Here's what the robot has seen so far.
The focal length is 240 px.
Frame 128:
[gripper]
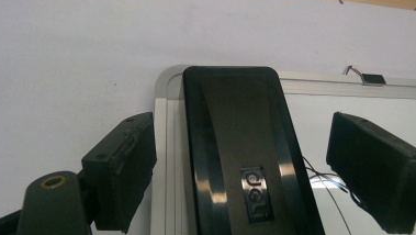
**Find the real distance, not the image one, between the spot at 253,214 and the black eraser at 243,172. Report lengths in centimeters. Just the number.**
1.6

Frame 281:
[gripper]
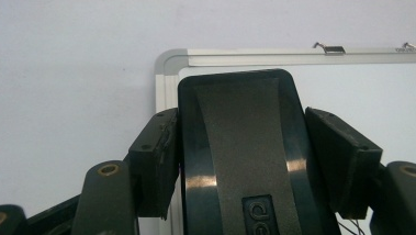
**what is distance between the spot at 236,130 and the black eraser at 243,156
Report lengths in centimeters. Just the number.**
0.9

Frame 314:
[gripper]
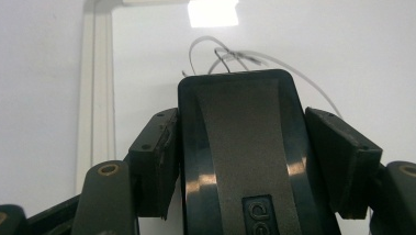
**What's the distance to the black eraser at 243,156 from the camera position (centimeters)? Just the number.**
7.6

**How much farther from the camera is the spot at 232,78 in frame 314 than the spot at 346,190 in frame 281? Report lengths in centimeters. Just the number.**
2.4

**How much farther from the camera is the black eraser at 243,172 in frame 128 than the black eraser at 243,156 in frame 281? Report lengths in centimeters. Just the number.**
2.1

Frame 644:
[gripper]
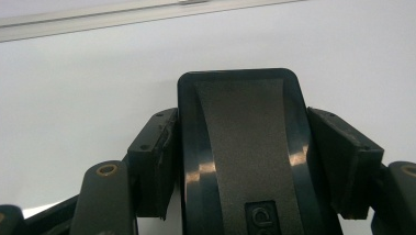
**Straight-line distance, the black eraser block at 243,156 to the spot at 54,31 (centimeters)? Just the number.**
13.7

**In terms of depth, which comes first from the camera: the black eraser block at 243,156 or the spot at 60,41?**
black eraser block at 243,156

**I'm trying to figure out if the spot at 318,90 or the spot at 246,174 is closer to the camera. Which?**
spot at 246,174

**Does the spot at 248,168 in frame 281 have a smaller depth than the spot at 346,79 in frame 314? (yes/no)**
Yes.

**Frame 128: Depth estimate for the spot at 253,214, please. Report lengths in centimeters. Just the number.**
8.8

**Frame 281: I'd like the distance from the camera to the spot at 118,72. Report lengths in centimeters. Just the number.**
18.8

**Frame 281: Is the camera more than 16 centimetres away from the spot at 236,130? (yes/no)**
No.

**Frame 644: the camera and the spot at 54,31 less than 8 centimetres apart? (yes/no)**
No.

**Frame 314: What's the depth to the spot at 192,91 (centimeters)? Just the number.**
8.8

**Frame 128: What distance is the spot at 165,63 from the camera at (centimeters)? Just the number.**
16.3

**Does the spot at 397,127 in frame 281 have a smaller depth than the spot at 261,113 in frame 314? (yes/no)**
No.

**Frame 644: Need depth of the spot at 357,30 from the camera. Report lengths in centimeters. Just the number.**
16.3

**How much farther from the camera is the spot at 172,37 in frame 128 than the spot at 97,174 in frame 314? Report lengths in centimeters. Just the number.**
11.5

